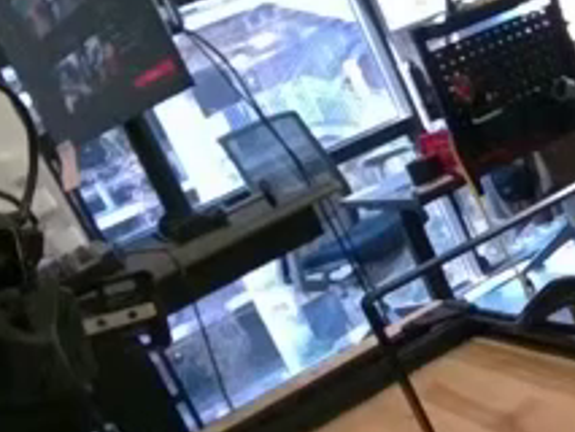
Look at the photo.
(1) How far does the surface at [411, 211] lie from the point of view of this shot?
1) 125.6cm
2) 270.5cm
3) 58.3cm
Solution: 2
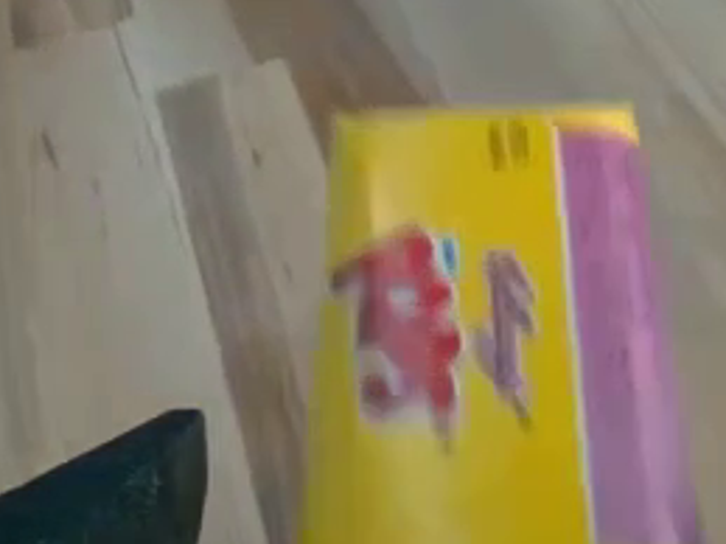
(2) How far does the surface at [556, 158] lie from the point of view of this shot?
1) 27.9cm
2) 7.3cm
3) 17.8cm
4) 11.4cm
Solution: 4
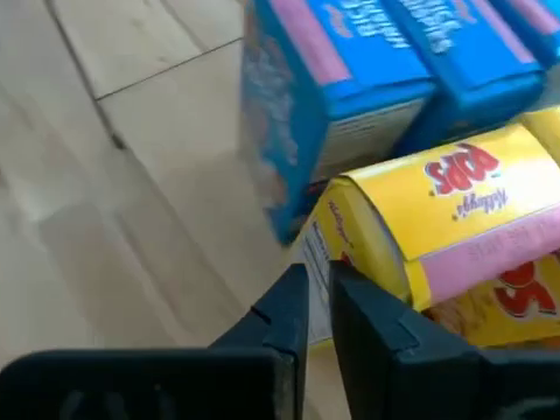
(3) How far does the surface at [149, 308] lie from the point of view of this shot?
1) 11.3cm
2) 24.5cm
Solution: 2
